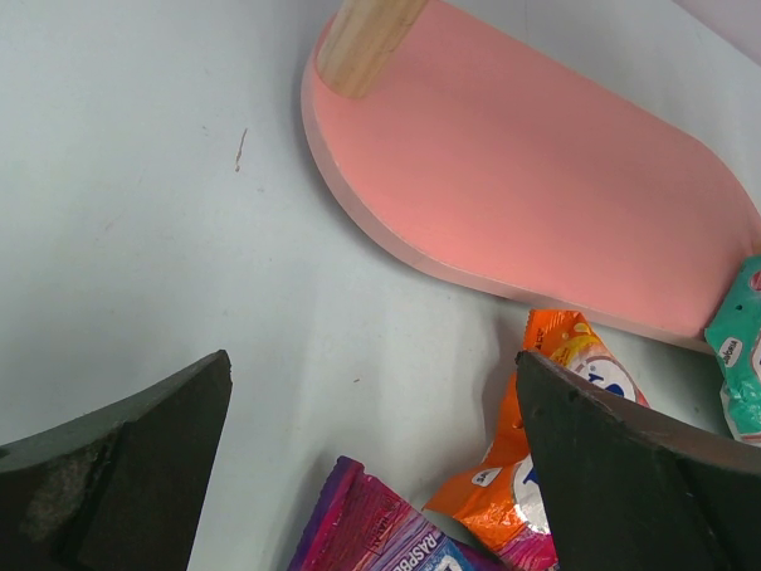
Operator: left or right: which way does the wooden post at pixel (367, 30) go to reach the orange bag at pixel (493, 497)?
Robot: right
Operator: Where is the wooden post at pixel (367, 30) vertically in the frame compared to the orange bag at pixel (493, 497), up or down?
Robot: up
